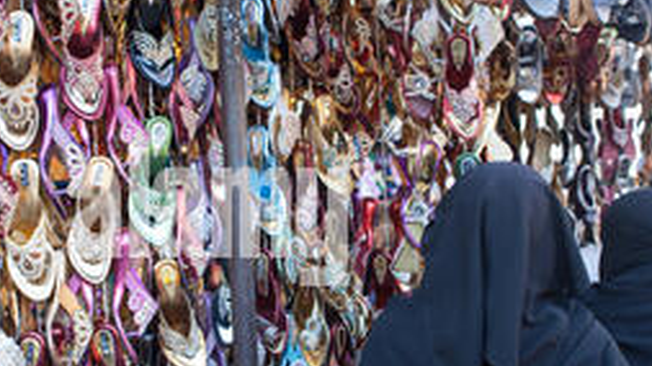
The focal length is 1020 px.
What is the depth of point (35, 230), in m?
1.27
